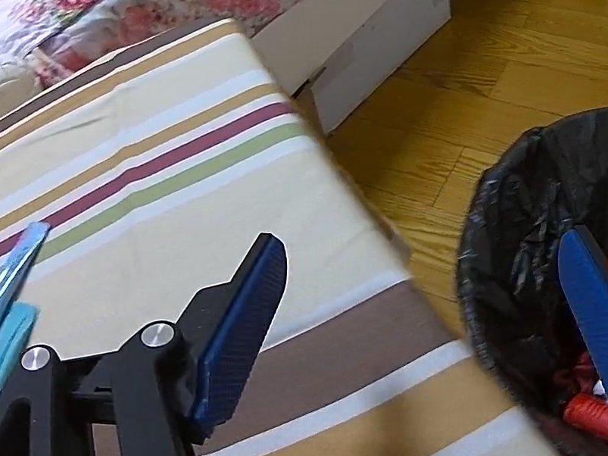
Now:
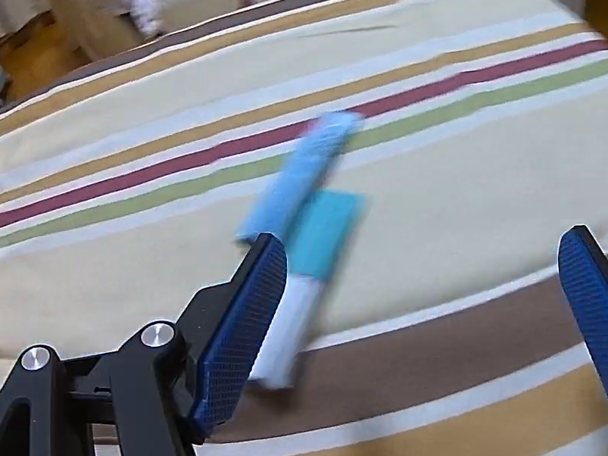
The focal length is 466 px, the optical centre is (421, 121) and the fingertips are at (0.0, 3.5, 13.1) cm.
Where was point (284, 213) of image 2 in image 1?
out of view
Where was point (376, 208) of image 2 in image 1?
[40, 320]
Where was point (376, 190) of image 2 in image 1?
[44, 302]
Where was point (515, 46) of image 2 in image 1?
[187, 128]
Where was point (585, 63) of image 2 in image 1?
[253, 134]
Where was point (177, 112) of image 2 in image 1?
out of view
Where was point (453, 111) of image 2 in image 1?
[110, 216]
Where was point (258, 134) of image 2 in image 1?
out of view
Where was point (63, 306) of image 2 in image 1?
out of view
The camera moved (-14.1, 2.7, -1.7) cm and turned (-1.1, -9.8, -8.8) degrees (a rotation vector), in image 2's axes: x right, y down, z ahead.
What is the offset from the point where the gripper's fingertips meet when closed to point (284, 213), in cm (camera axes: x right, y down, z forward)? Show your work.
Match in image 1: out of view, so can't triangulate
Depth ≈ 18.7 cm
Right of the camera ≈ -5.7 cm
Down from the camera ≈ 3.9 cm
From the fingertips = (right, down, depth) - fingertips = (-5.7, 3.9, 18.7) - (0.0, 3.5, 13.1) = (-5.7, 0.4, 5.6) cm
Between the fingers? no
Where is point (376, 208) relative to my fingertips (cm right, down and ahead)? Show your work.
Match in image 1: (40, 320)
Lens distortion: too large to triangulate
Depth ≈ 19.4 cm
Right of the camera = (x - centre x) * depth / focal length = (376 - 421) * 19.4 / 466 = -1.9 cm
Down from the camera = (y - centre y) * depth / focal length = (208 - 121) * 19.4 / 466 = 3.6 cm
From the fingertips = (right, down, depth) - fingertips = (-1.9, 3.6, 19.4) - (0.0, 3.5, 13.1) = (-1.9, 0.1, 6.3) cm
Between the fingers? no
